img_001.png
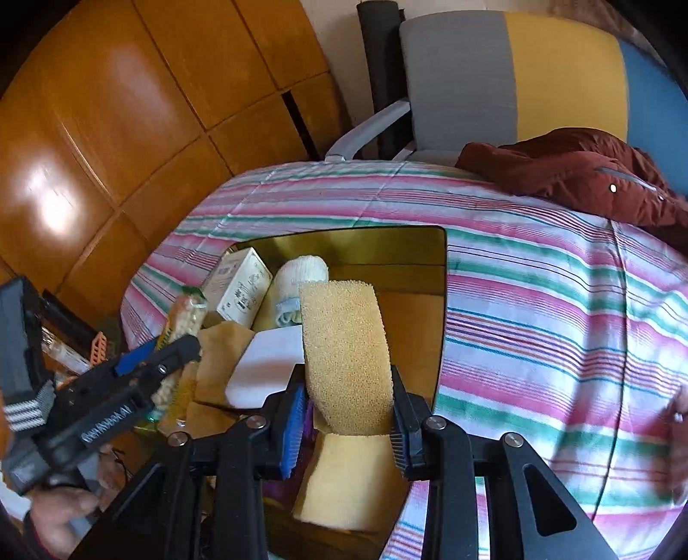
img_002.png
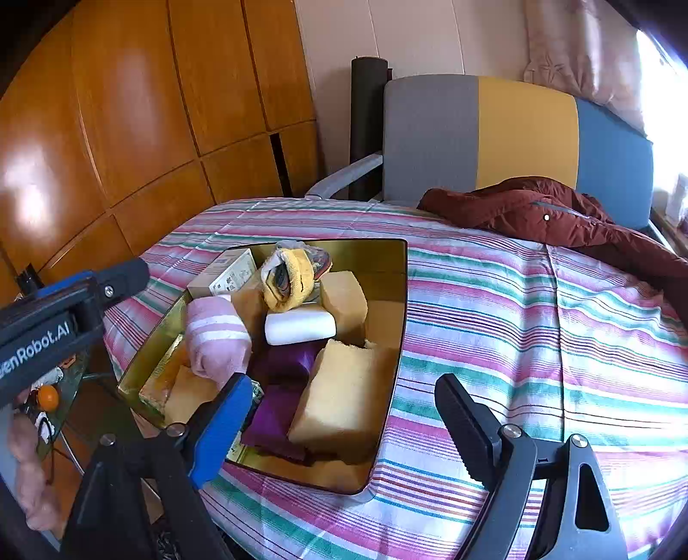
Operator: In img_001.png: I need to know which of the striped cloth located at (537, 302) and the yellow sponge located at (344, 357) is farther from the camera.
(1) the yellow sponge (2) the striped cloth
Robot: 2
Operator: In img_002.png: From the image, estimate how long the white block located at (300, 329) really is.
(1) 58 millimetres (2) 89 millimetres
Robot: 1
